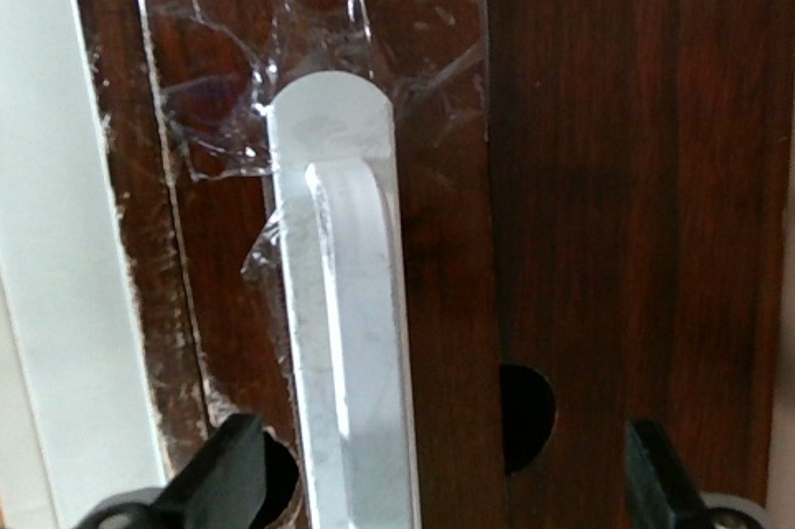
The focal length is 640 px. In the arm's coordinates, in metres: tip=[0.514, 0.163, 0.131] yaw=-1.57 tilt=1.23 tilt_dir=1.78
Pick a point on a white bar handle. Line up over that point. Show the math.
White bar handle: pixel (348, 332)
Spot straight below the gripper: (437, 396)
Error right in the picture ≈ 0.007 m (measured in the arm's xy plane; from this camera angle, the point appears left of the landing spot)
Error up in the picture ≈ 0.028 m
Picture right, in the arm's axes = (cos(yaw), sin(yaw)) = (cos(-1.57), sin(-1.57)) = (0.001, -1.000)
Picture up, in the arm's axes = (-sin(yaw), cos(yaw)) = (1.000, 0.001)
Move = error right · picture right + error up · picture up = 0.007 · (0.001, -1.000) + 0.028 · (1.000, 0.001) = (0.028, -0.007) m
Target = tip + move = (0.514, 0.163) + (0.028, -0.007) = (0.542, 0.156) m
Distance to move = √(0.028² + (-0.007)²) = 0.029 m
Lined up to begin with (within 0.02 m)? 0.029 ≥ 0.02, so no
